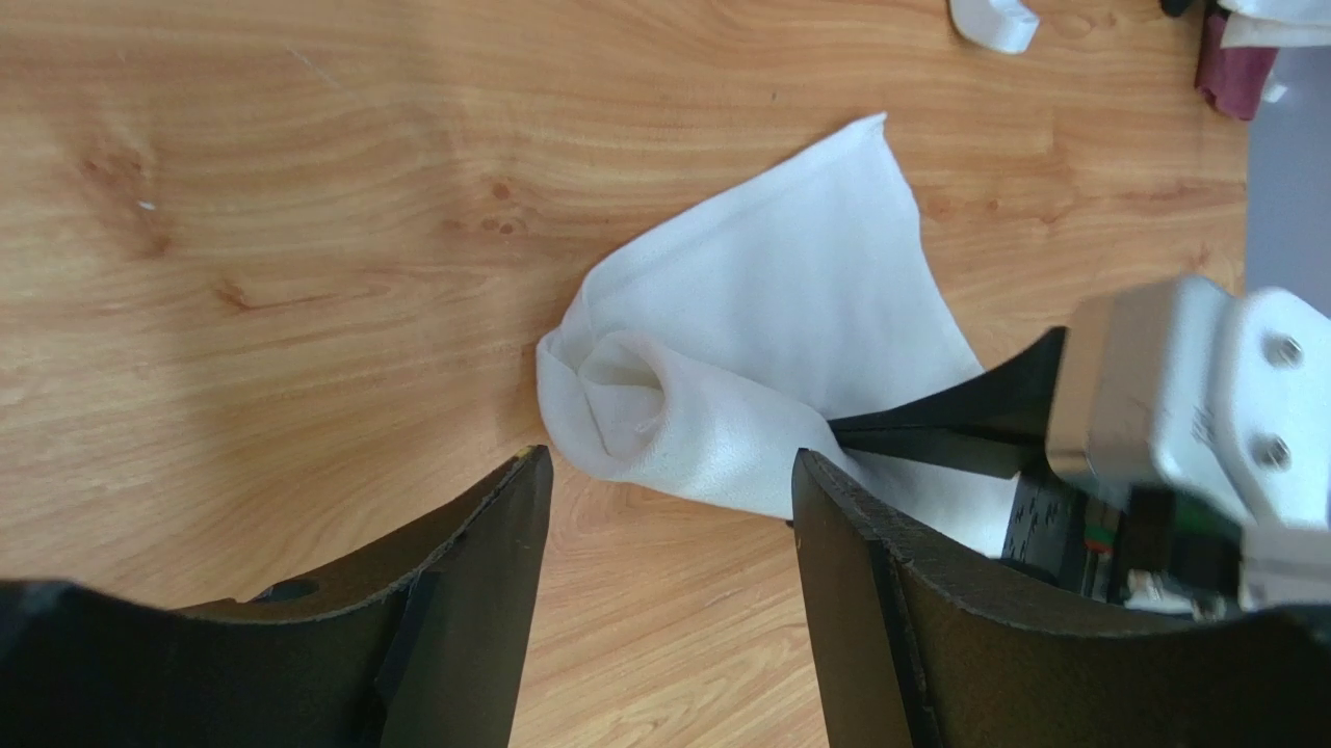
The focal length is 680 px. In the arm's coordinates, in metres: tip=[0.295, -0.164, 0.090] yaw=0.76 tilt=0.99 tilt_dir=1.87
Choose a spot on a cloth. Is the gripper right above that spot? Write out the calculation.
Cloth: at (755, 325)
Spot straight below the gripper: (527, 432)
Error right in the picture ≈ 0.095 m
Error up in the picture ≈ 0.038 m
Picture right, in the arm's axes = (cos(yaw), sin(yaw)) = (cos(0.76), sin(0.76)) = (0.725, 0.689)
Picture up, in the arm's axes = (-sin(yaw), cos(yaw)) = (-0.689, 0.725)
Move = error right × picture right + error up × picture up = 0.095 × (0.725, 0.689) + 0.038 × (-0.689, 0.725) = (0.043, 0.093) m
Goal = tip + move = (0.295, -0.164) + (0.043, 0.093) = (0.338, -0.071) m
Distance to move = √(0.043² + 0.093²) = 0.102 m
Lined up (within 0.02 m)? 0.102 ≥ 0.02, so no
